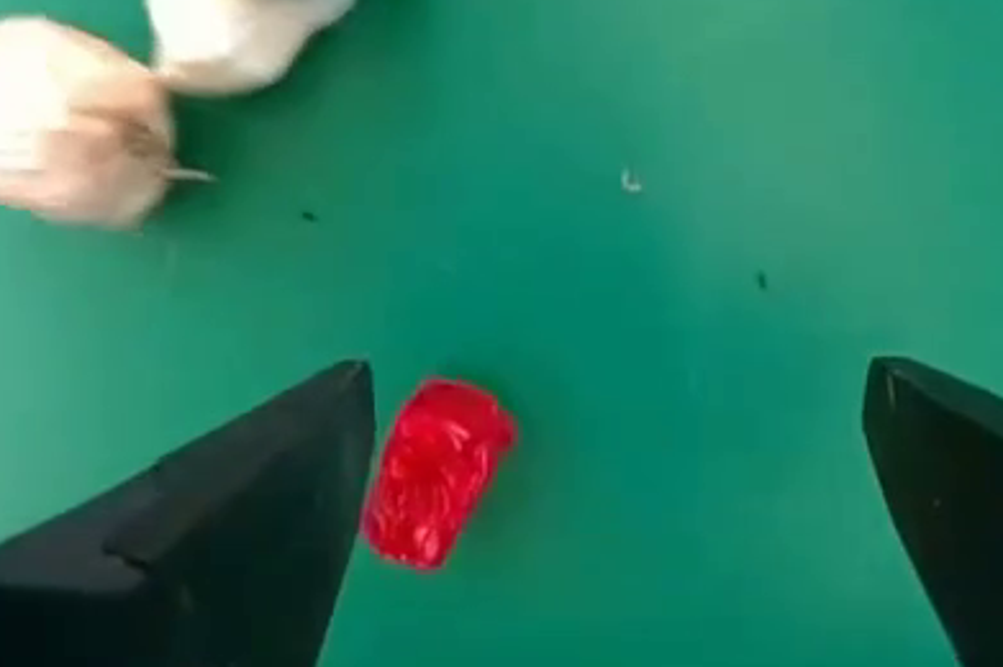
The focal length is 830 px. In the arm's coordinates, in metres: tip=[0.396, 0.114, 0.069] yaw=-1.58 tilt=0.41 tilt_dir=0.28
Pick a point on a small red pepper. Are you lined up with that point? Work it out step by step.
Small red pepper: at (450, 439)
Spot straight below the gripper: (623, 356)
Gap right in the image ≈ -0.033 m
Gap up in the image ≈ -0.014 m
Image right, in the arm's axes = (cos(yaw), sin(yaw)) = (cos(-1.58), sin(-1.58)) = (-0.009, -1.000)
Image up, in the arm's axes = (-sin(yaw), cos(yaw)) = (1.000, -0.009)
Move = gap right · image right + gap up · image up = -0.033 · (-0.009, -1.000) + (-0.014) · (1.000, -0.009) = (-0.014, 0.033) m
New position = tip + move = (0.396, 0.114) + (-0.014, 0.033) = (0.382, 0.147) m
Distance to move = √((-0.014)² + 0.033²) = 0.036 m
Lined up (within 0.02 m)? 0.036 ≥ 0.02, so no
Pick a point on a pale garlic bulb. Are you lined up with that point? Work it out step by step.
Pale garlic bulb: at (52, 124)
Spot straight below the gripper: (623, 356)
Gap right in the image ≈ -0.106 m
Gap up in the image ≈ 0.046 m
Image right, in the arm's axes = (cos(yaw), sin(yaw)) = (cos(-1.58), sin(-1.58)) = (-0.009, -1.000)
Image up, in the arm's axes = (-sin(yaw), cos(yaw)) = (1.000, -0.009)
Move = gap right · image right + gap up · image up = -0.106 · (-0.009, -1.000) + 0.046 · (1.000, -0.009) = (0.047, 0.106) m
New position = tip + move = (0.396, 0.114) + (0.047, 0.106) = (0.443, 0.220) m
Distance to move = √(0.047² + 0.106²) = 0.116 m
Lined up (within 0.02 m)? 0.116 ≥ 0.02, so no
